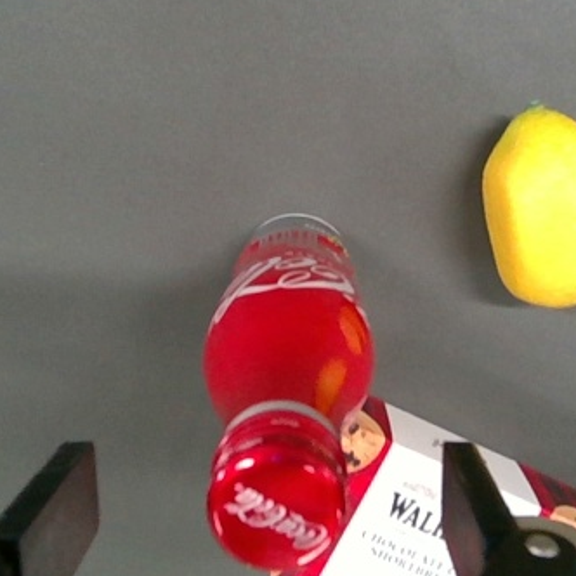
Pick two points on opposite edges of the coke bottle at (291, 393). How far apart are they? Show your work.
Real size ≈ 4.5 cm
Opposite edges: (209, 393), (368, 393)
Size in the image = 368 - 209 = 159 px
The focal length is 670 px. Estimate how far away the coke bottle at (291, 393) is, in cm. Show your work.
Depth = focal length · real size / size in the image = 670 · 4.5 / 159 = 19.0 cm
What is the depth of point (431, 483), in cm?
29.1
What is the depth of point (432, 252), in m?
0.309
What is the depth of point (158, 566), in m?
0.337
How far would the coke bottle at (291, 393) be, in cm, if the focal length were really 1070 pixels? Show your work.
Depth = focal length · real size / size in the image = 1070 · 4.5 / 159 = 30.3 cm
